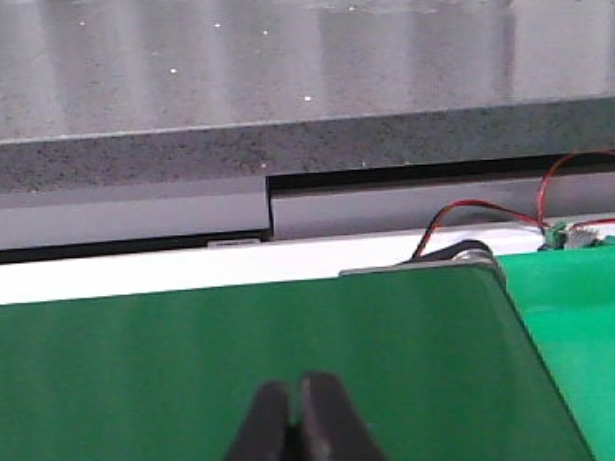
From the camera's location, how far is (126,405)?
1.034 ft

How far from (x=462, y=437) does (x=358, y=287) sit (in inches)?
4.44

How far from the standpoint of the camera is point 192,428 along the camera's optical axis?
0.983 feet

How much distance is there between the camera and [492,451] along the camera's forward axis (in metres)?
0.28

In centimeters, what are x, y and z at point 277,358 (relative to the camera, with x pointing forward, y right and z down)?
(33.7, -1.2, 5.3)

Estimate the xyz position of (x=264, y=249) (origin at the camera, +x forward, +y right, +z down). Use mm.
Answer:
(575, -30, 13)

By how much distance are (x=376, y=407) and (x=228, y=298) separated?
10.6 cm

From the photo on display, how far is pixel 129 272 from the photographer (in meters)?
0.56

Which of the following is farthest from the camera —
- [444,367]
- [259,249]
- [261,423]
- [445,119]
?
[259,249]

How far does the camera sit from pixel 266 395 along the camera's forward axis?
0.10 metres

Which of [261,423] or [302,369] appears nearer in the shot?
[261,423]

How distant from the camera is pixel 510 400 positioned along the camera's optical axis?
30.2 centimetres

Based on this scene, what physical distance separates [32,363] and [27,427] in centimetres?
4.4

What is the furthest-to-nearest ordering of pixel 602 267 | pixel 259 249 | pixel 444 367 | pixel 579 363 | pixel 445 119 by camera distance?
pixel 259 249
pixel 445 119
pixel 602 267
pixel 579 363
pixel 444 367

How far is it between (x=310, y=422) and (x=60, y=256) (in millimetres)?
528

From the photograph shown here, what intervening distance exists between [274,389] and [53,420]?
0.741 ft

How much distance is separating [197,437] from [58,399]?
0.06 metres

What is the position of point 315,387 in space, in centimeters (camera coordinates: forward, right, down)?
(11.0, 0.1, 2.1)

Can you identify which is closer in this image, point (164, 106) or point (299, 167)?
point (299, 167)

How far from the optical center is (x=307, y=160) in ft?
1.80

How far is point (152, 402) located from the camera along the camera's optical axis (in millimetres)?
315

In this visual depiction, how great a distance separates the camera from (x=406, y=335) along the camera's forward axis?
0.34 m
